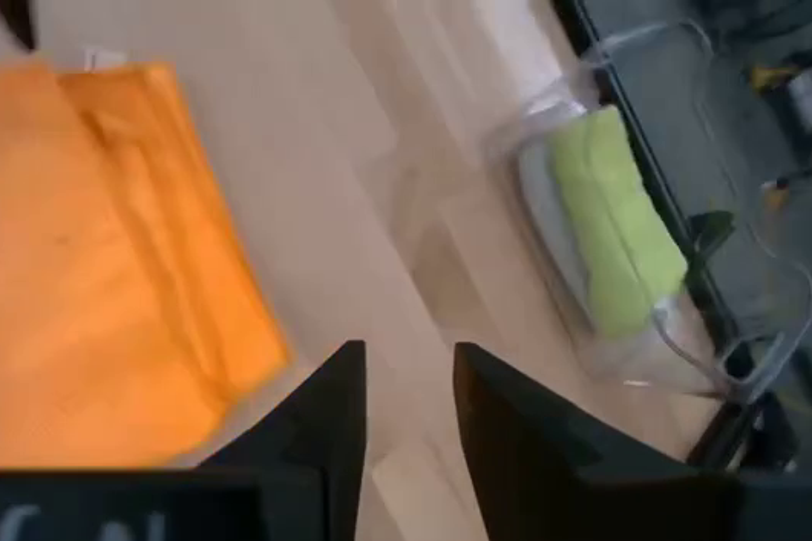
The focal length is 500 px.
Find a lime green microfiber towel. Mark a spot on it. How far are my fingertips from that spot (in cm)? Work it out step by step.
Where the fingertips would meet: pixel (421, 361), depth ≈ 10.9 cm
Lime green microfiber towel: pixel (592, 161), depth ≈ 36.8 cm
Ahead = object depth - fingertip depth = 36.8 - 10.9 = 25.9 cm
Right of the fingertips ≈ 15.2 cm
Down from the fingertips ≈ -10.3 cm
Distance = sqrt(ahead^2 + right^2 + down^2) = sqrt(25.9^2 + 15.2^2 + (-10.3)^2) = 31.7 cm
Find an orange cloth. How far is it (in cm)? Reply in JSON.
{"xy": [81, 336], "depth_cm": 22.8}
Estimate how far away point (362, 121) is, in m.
0.339
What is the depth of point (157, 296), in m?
0.245
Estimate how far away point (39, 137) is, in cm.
24.0
